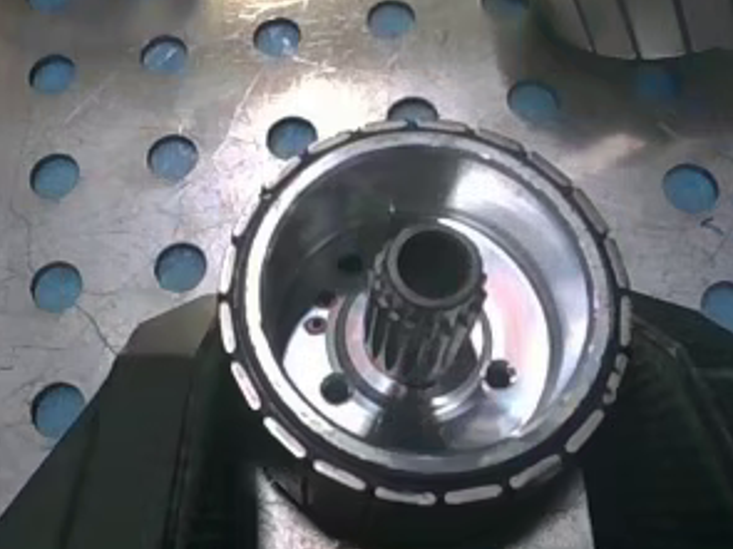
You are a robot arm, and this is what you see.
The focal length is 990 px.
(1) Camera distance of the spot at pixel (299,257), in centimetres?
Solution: The depth is 11 centimetres.
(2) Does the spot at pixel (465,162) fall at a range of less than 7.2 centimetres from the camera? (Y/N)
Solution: N
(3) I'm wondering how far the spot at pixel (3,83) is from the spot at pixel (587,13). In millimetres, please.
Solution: About 78 millimetres.
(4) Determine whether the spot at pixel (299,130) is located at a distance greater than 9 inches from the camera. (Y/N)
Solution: N
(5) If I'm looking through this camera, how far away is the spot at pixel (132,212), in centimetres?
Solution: 12 centimetres from the camera.
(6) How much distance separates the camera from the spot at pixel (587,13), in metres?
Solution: 0.11 metres from the camera.
